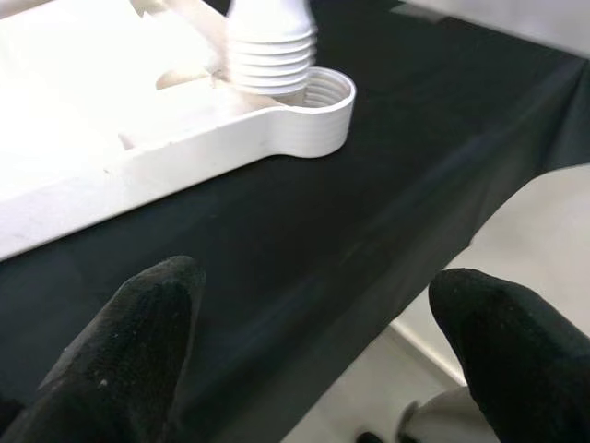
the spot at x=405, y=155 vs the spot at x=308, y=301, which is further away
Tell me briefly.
That would be the spot at x=405, y=155.
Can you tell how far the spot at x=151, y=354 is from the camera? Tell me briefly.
Its depth is about 0.067 m.
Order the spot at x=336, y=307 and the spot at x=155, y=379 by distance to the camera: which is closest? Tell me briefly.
That's the spot at x=155, y=379.
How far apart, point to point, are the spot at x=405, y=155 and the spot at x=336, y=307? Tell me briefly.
0.122 m or so.
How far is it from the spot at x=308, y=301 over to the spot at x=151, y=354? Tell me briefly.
About 0.128 m, straight-line.
